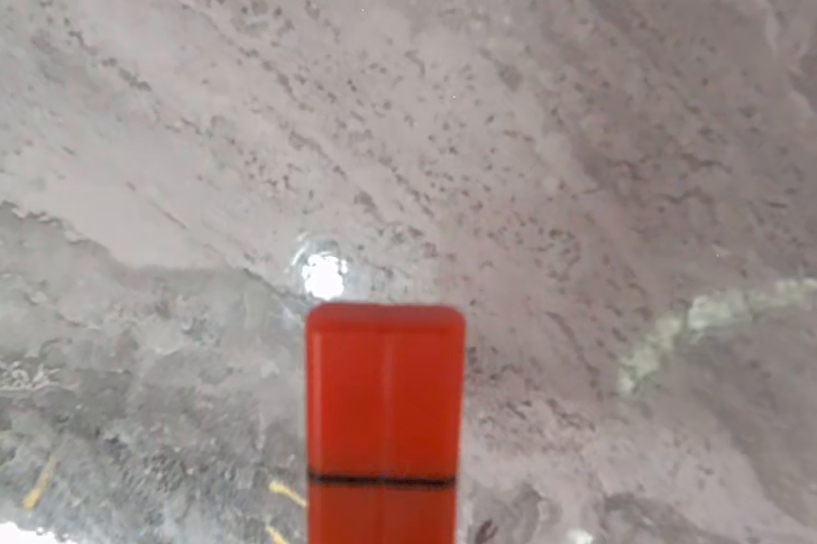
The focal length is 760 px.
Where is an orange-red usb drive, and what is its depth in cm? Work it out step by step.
Position in the image: (386, 356)
Edges: (308, 533), (453, 533)
Size in pixels = 453 − 308 = 145 px
Actual size ≈ 1.6 cm
Depth = focal length × actual size / size in pixels = 760 × 1.6 / 145 = 8.4 cm
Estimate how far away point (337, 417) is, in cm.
8.1
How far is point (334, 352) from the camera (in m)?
0.080
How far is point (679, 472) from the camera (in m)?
0.136
